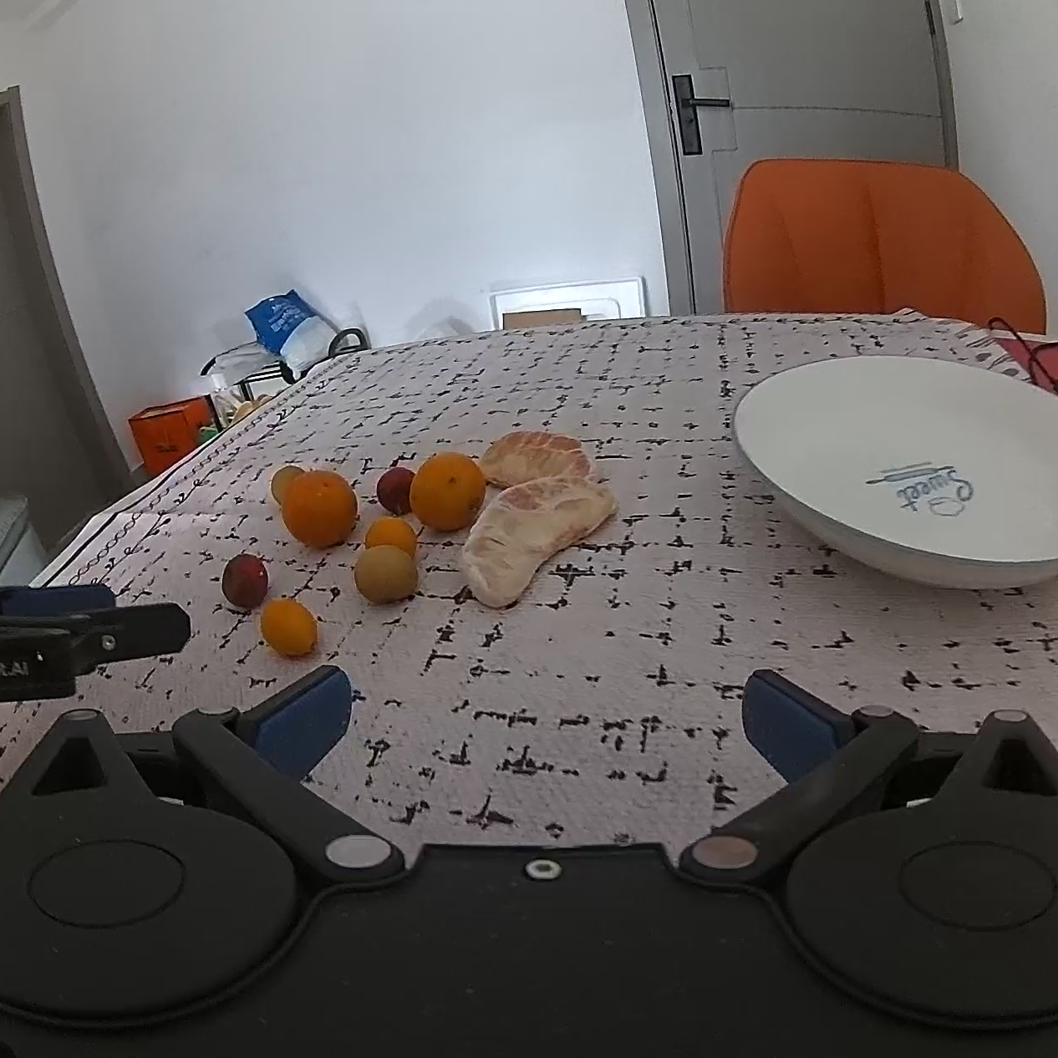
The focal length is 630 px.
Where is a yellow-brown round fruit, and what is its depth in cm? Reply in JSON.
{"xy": [384, 569], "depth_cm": 26.5}
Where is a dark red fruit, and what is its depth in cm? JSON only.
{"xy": [244, 580], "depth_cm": 27.8}
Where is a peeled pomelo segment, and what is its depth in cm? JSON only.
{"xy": [532, 520], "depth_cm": 28.5}
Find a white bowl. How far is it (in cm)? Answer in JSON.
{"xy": [936, 471], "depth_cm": 27.5}
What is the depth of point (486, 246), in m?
1.763
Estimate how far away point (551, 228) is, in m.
1.685
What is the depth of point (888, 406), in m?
0.315
